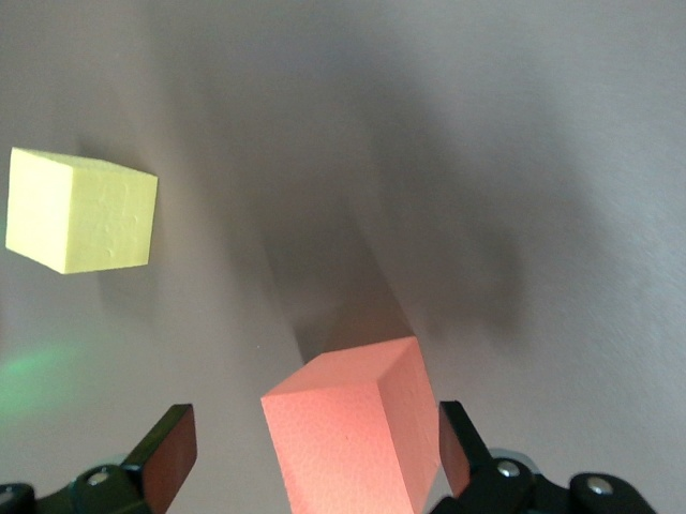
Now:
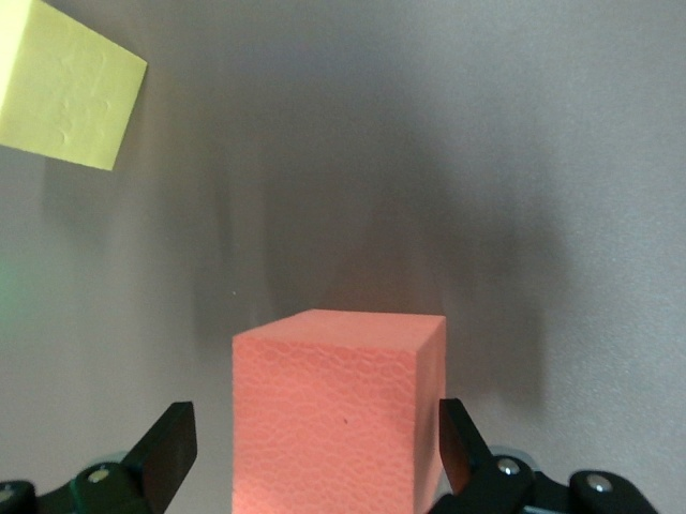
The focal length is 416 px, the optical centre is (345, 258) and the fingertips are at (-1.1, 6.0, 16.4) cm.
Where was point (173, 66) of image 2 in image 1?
[178, 171]
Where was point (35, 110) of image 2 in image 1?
[88, 241]
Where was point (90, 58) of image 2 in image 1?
[117, 191]
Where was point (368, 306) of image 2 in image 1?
[361, 342]
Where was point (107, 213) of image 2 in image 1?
[151, 297]
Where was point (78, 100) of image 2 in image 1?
[114, 223]
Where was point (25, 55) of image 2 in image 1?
[74, 207]
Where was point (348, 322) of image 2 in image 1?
[342, 362]
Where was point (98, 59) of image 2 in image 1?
[122, 189]
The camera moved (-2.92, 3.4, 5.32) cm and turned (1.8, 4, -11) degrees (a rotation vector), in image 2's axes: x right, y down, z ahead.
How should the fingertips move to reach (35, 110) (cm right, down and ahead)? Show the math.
Same point in image 1: (88, 241)
Lens distortion: small
Without the rotation = (88, 241) rotated by (-1.8, -4, 11) degrees = (54, 200)
Parallax in y = 200 - 110 = 90 px
Pixels from centre = 200 - 258 = -58 px
Depth = (focal length * move down - pixels from centre * move ahead) / parallax = (416 * 3.4 - (-58) * 5.32) / 90 = (1414.4 - (-308.56)) / 90 = 1722.96 / 90 = 19.1 cm
Right of the camera ~ -14.4 cm
Down from the camera ~ -6.9 cm
Offset = (right, down, depth) - fingertips = (-14.4, -6.9, 19.1) - (-1.1, 6.0, 16.4) = (-13.3, -12.9, 2.7) cm
Is that point where the fingertips would close? no
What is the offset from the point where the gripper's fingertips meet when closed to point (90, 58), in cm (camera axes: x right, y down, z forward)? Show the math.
Same point in image 1: (117, 191)
Lens distortion: small
Without the rotation = (117, 191) rotated by (-1.8, -4, 11) degrees = (96, 155)
Parallax in y = 155 - 58 = 97 px
Pixels from centre = 155 - 258 = -103 px
Depth = (focal length * move down - pixels from centre * move ahead) / parallax = (416 * 3.4 - (-103) * 5.32) / 97 = (1414.4 - (-547.96)) / 97 = 1962.36 / 97 = 20.2 cm
Right of the camera ~ -12.5 cm
Down from the camera ~ -9.9 cm
Offset = (right, down, depth) - fingertips = (-12.5, -9.9, 20.2) - (-1.1, 6.0, 16.4) = (-11.4, -15.9, 3.8) cm
Is that point where the fingertips would close? no
